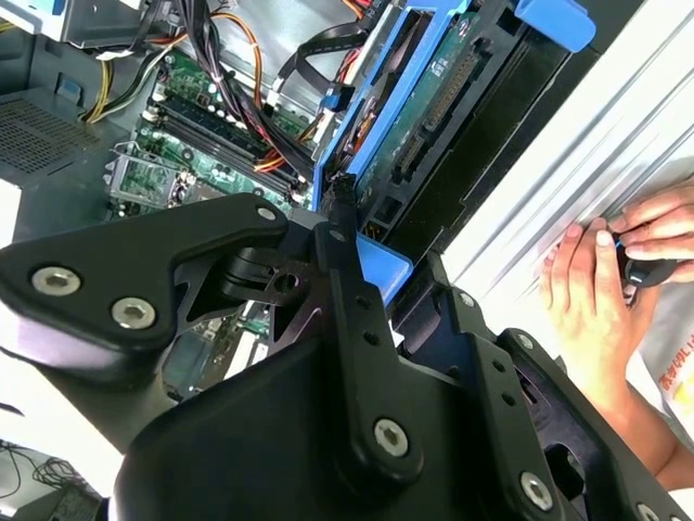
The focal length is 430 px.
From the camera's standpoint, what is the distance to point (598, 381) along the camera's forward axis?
473 millimetres

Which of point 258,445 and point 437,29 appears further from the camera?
point 437,29

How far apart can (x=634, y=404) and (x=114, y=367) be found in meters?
0.613

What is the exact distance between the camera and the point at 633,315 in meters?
0.434

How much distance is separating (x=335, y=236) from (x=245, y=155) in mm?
313

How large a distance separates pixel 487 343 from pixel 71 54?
446mm

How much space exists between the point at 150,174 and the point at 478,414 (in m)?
0.420

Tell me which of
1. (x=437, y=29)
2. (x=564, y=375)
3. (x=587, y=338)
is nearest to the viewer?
(x=564, y=375)

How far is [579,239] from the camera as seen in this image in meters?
0.434

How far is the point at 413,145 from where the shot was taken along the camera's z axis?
5.02 inches

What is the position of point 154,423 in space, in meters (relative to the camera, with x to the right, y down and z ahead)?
(-0.026, 0.022, 0.058)

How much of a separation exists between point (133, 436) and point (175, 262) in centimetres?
3.1

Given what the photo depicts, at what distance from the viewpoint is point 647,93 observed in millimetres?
377

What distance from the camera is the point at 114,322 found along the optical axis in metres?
0.063

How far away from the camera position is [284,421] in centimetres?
6.6

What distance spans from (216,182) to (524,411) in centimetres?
39.3

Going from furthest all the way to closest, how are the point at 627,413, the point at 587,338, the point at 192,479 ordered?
1. the point at 627,413
2. the point at 587,338
3. the point at 192,479

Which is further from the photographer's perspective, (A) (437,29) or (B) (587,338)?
(B) (587,338)

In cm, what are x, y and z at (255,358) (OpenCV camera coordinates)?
(-10.1, 11.3, 48.5)

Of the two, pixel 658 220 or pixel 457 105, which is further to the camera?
pixel 658 220

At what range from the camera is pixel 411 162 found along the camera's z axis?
129mm

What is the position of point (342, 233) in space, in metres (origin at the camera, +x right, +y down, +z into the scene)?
(-0.001, -0.007, 0.116)

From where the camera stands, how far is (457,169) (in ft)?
0.417
